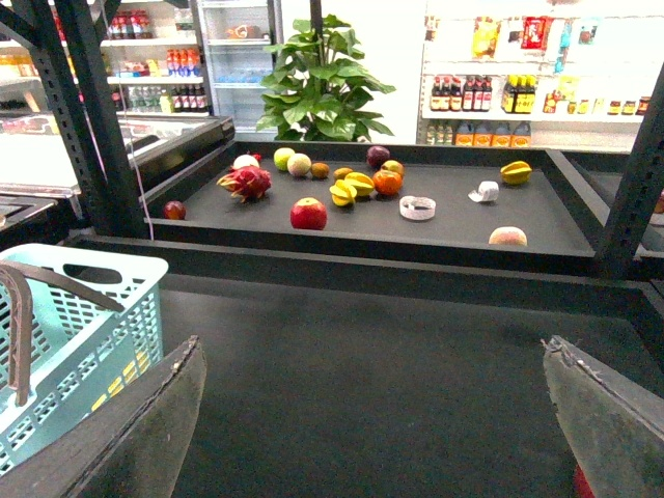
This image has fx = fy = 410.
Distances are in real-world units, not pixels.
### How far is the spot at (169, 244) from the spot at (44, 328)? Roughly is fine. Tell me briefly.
29 cm or so.

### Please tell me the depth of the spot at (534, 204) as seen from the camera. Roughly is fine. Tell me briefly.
I'd estimate 115 cm.

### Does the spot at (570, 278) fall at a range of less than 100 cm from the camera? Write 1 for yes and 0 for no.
1

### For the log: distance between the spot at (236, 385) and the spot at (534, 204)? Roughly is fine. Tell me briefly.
Close to 94 cm.

